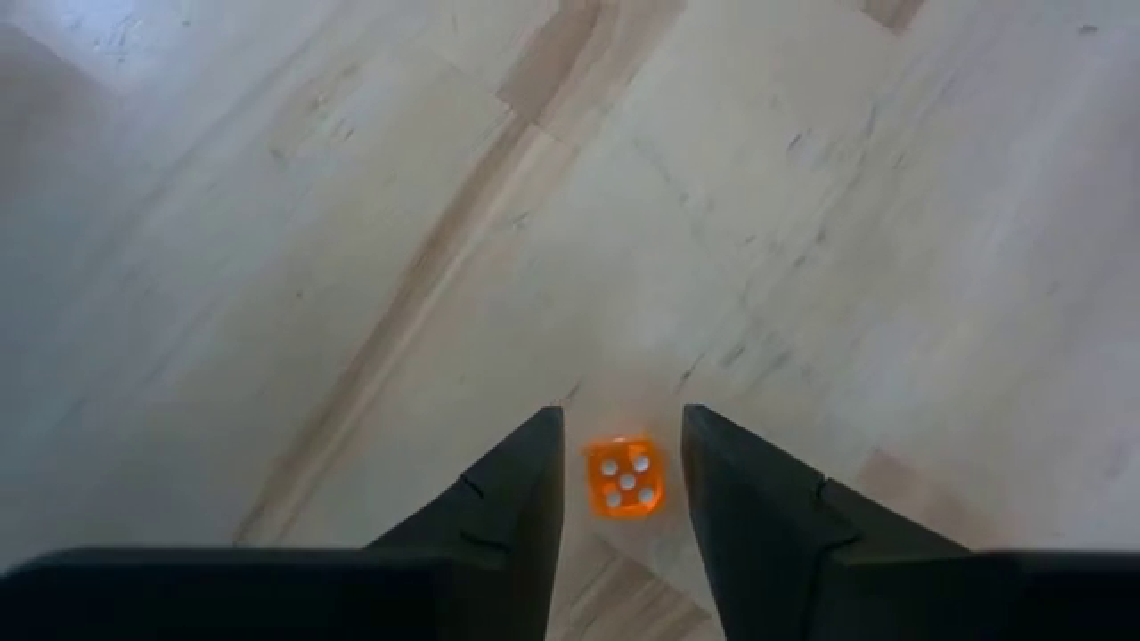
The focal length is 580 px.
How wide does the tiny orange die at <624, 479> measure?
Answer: Roughly 0.016 metres.
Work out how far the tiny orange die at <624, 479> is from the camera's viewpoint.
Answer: 0.113 metres.
